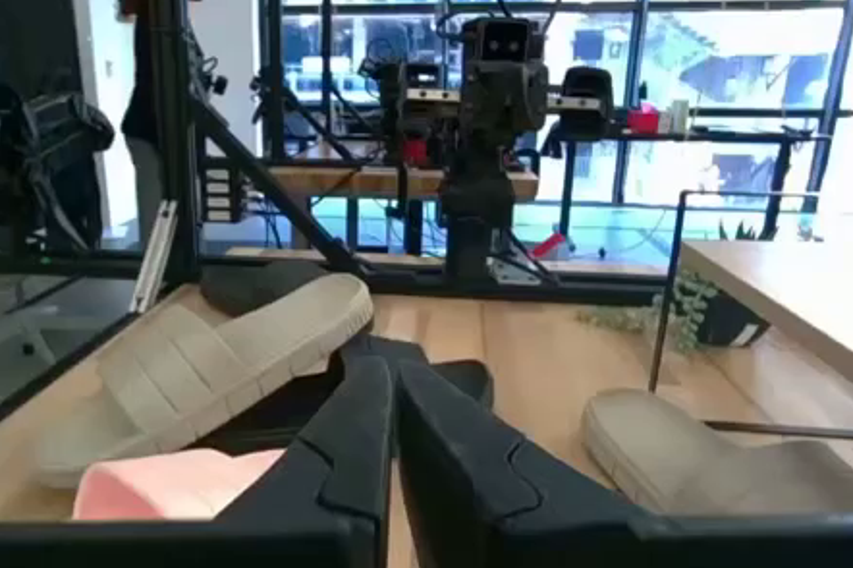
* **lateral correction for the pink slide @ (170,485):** left
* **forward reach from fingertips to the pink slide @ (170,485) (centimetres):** 15.8
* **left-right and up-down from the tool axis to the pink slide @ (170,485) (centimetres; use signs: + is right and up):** -9.8, -14.7
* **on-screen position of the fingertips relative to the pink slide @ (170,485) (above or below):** above
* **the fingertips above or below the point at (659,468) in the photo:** above
